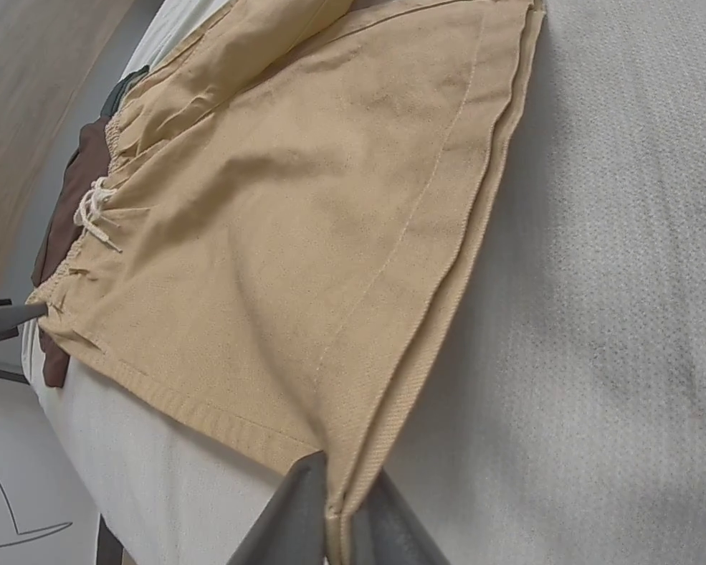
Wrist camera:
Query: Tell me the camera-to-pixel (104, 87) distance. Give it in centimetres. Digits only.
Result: 85
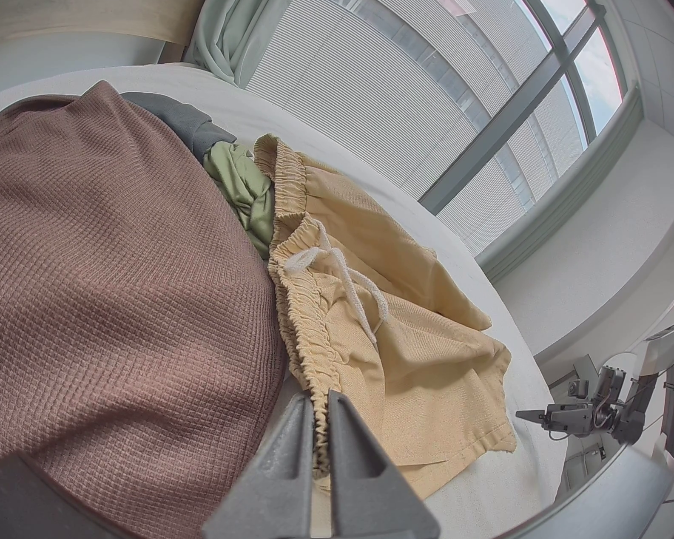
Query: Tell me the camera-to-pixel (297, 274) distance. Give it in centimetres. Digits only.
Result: 13
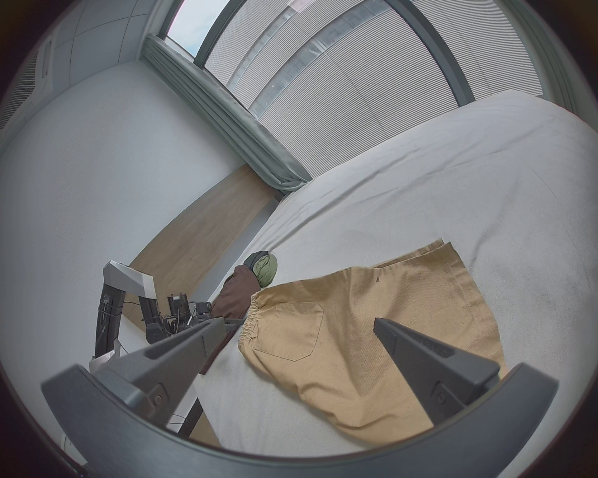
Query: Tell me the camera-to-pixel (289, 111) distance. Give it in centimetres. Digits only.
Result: 103
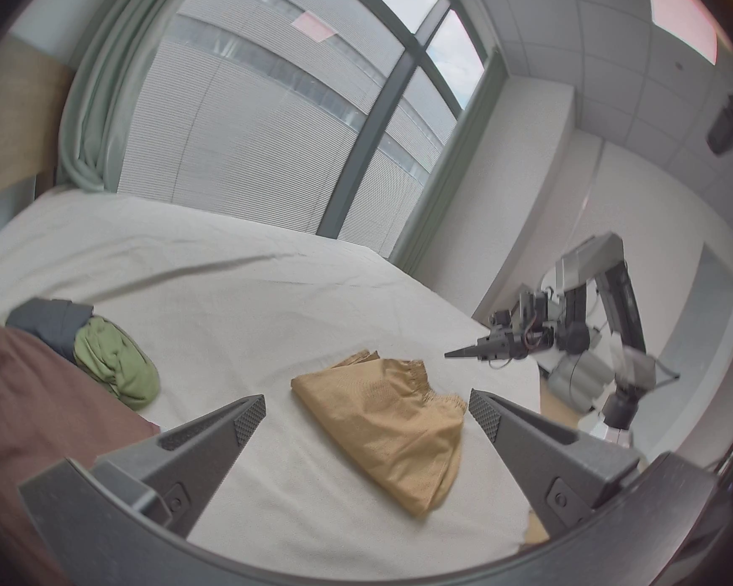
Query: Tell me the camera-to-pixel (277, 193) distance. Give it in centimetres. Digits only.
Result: 118
